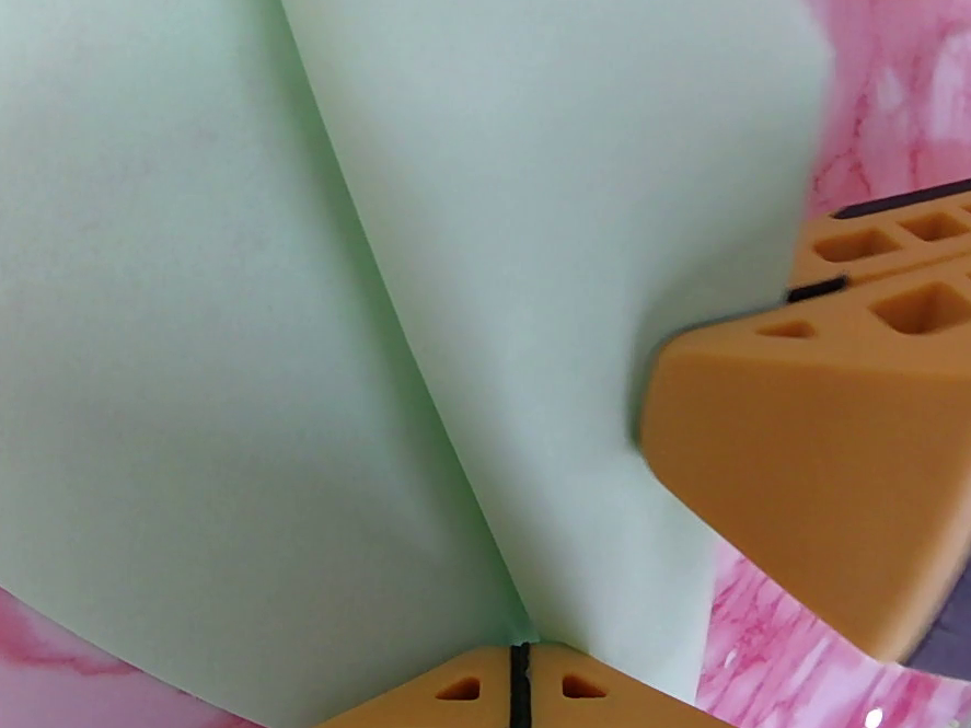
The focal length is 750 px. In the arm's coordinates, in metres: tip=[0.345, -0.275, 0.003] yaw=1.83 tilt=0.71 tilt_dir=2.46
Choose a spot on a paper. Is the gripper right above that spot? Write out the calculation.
Paper: pixel (125, 369)
Where the gripper would land: (476, 650)
Offset right in the picture ~ -0.041 m
Offset up in the picture ~ 0.042 m
Picture right, in the arm's axes = (cos(yaw), sin(yaw)) = (cos(1.83), sin(1.83)) = (-0.256, 0.967)
Picture up, in the arm's axes = (-sin(yaw), cos(yaw)) = (-0.967, -0.256)
Move = offset right * picture right + offset up * picture up = -0.041 * (-0.256, 0.967) + 0.042 * (-0.967, -0.256) = (-0.030, -0.050) m
New position = tip + move = (0.345, -0.275) + (-0.030, -0.050) = (0.315, -0.325) m
Distance to move = sqrt((-0.030)**2 + (-0.050)**2) = 0.058 m
Lined up (within 0.02 m)? 0.058 >= 0.02, so no
